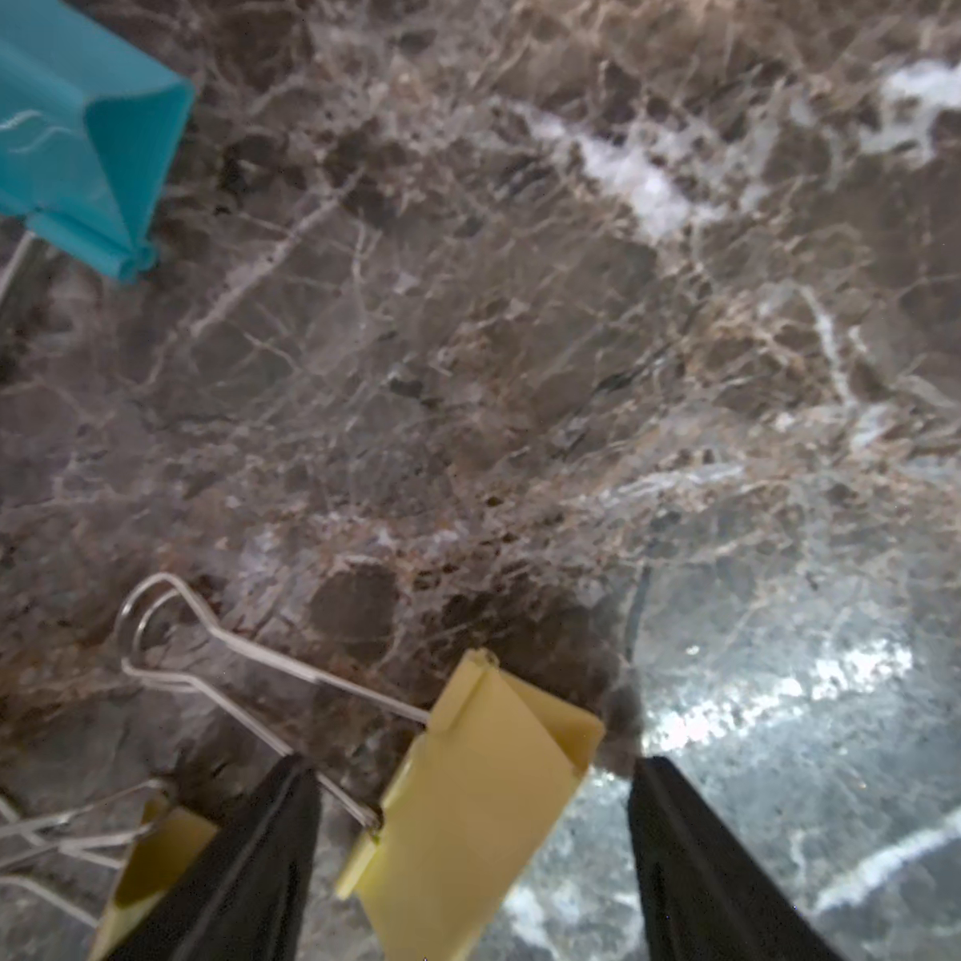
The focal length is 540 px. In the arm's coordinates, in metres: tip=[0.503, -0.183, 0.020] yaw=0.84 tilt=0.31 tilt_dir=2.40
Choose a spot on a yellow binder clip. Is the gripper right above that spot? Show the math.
Yellow binder clip: at (479, 792)
Where the gripper would land: (475, 784)
Gap right in the picture ≈ 0.001 m
Gap up in the picture ≈ 0.003 m
Picture right, in the arm's axes = (cos(yaw), sin(yaw)) = (cos(0.84), sin(0.84)) = (0.667, 0.745)
Picture up, in the arm's axes = (-sin(yaw), cos(yaw)) = (-0.745, 0.667)
Move = gap right · picture right + gap up · picture up = 0.001 · (0.667, 0.745) + 0.003 · (-0.745, 0.667) = (-0.002, 0.003) m
New position = tip + move = (0.503, -0.183) + (-0.002, 0.003) = (0.501, -0.180) m
Distance to move = √((-0.002)² + 0.003²) = 0.004 m
Lined up (within 0.02 m)? 0.004 < 0.02, so yes
